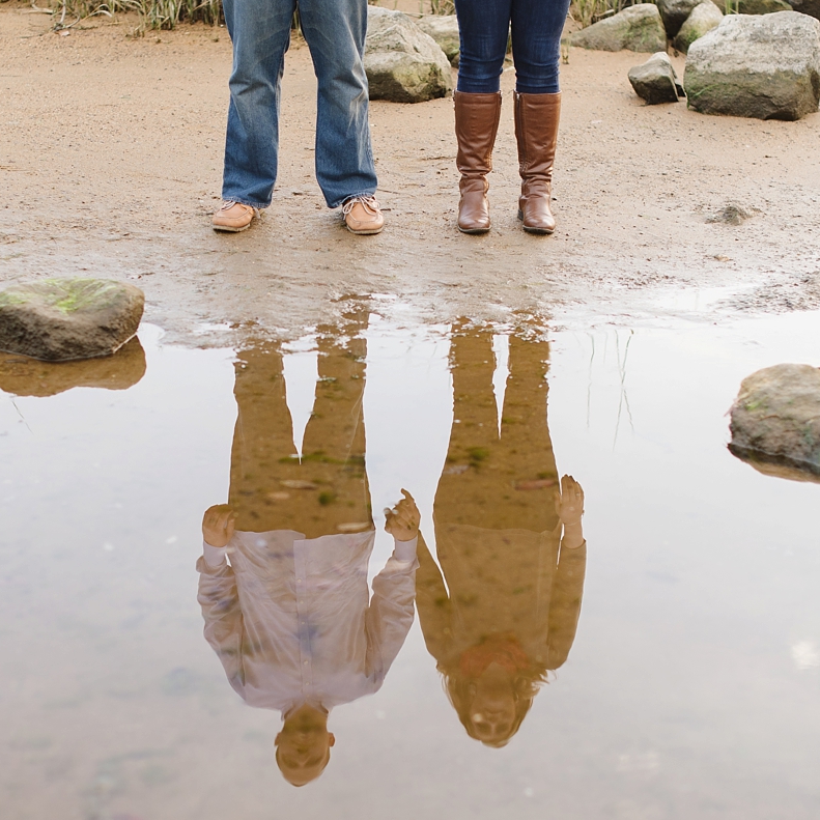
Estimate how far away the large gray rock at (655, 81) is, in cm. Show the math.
Endpoints: (651, 56), (675, 101)
Real span ≈ 26.4 cm
Span in the image = √((675 − 651)² + (101 − 56)²) = 51 px
Focal length ≈ 1140 px
Depth = focal length × real span / span in the image = 1140 × 26.4 / 51 = 590.1 cm
